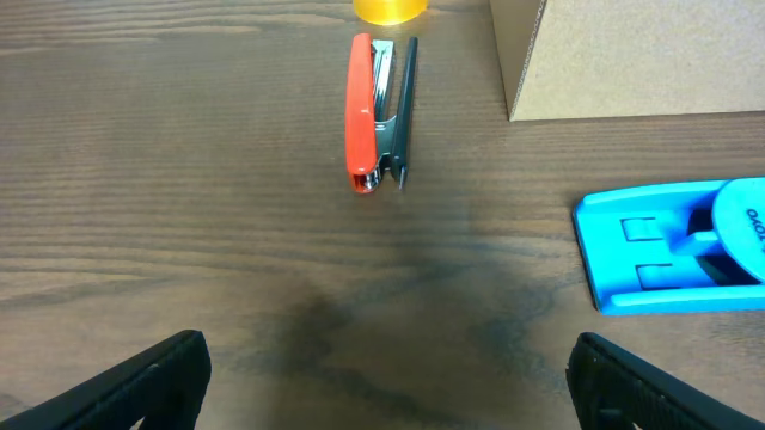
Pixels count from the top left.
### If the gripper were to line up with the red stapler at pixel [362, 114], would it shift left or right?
left

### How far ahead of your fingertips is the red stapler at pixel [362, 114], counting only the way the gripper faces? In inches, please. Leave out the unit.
5.1

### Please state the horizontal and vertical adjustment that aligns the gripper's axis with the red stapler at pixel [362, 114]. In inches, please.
left: 0.4; up: 1.3

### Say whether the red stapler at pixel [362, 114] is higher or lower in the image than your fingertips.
higher

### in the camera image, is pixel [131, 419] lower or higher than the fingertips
lower

